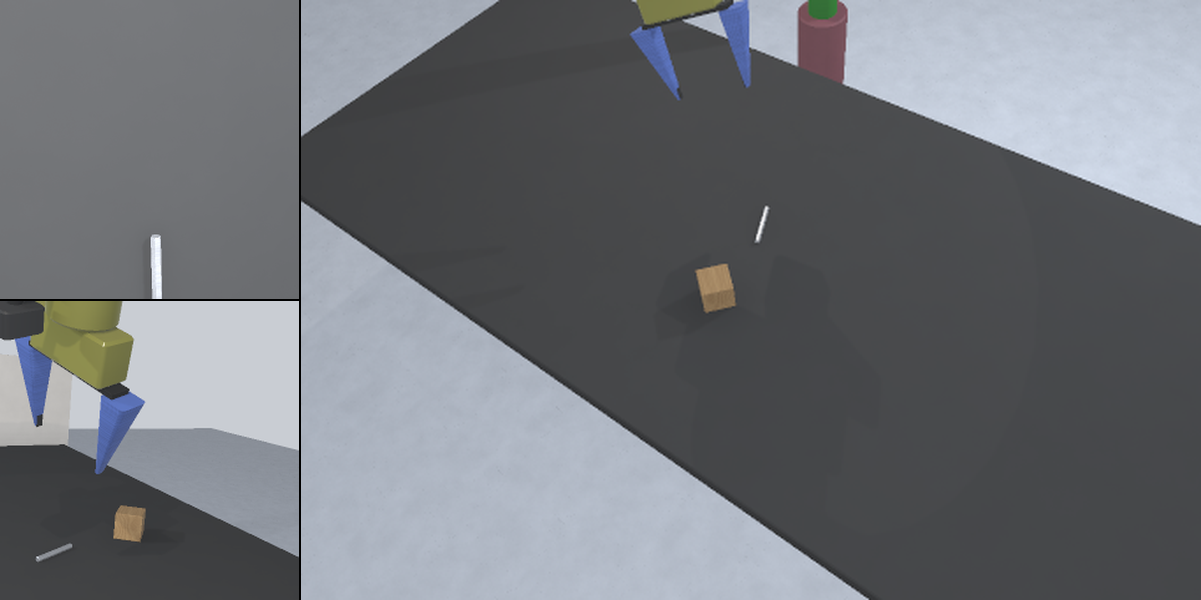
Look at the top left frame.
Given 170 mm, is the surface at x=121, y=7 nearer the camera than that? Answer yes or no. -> No.
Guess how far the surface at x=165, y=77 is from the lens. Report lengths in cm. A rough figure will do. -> Close to 30 cm.
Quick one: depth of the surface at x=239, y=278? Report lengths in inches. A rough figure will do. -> Somewhere near 14 in.
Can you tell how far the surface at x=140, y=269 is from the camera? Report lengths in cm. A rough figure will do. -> 33 cm or so.
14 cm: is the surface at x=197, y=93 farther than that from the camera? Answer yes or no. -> Yes.
